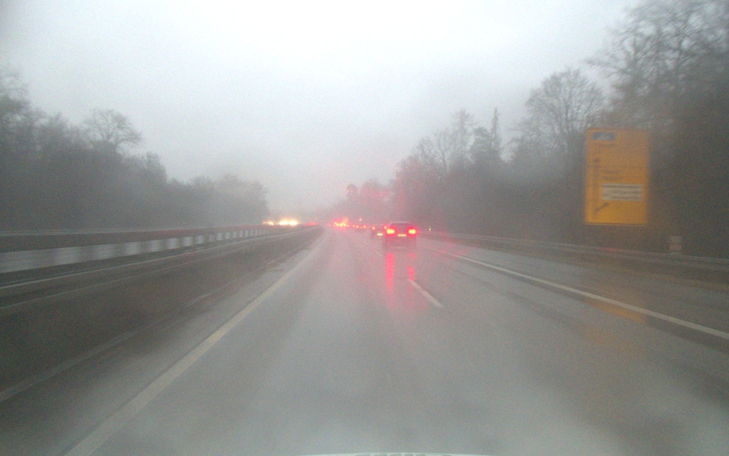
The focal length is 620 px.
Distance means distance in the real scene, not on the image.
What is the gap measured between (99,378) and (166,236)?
7.15 meters

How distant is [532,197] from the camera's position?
27.3 metres

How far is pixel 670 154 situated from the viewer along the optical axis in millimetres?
26052

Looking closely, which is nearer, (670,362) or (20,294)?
(20,294)

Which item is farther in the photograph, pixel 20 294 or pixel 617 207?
pixel 617 207

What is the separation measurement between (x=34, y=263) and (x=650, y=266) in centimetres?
2473

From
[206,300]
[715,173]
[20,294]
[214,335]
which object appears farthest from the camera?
[715,173]

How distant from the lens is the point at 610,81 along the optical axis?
24.7 metres

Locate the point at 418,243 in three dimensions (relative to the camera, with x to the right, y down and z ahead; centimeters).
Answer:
(307, 85, 3535)

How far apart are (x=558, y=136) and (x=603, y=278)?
6.16m

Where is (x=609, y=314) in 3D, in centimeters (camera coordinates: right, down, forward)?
(992, 331, 2501)

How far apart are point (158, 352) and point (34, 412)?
2420 millimetres

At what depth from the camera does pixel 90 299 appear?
8.51 metres

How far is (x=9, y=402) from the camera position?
4983mm

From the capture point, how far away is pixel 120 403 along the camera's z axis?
211 inches

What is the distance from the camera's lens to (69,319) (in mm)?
7120

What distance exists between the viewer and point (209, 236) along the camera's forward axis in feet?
57.0

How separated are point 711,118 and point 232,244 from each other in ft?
64.8

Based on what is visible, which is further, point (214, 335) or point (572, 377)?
point (214, 335)

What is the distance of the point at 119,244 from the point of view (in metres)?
10.8

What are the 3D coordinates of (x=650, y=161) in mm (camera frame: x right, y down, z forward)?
(12279, -2711, 26489)

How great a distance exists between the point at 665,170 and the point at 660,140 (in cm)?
125

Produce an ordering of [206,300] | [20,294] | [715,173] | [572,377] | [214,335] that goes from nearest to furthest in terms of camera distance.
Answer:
1. [572,377]
2. [20,294]
3. [214,335]
4. [206,300]
5. [715,173]
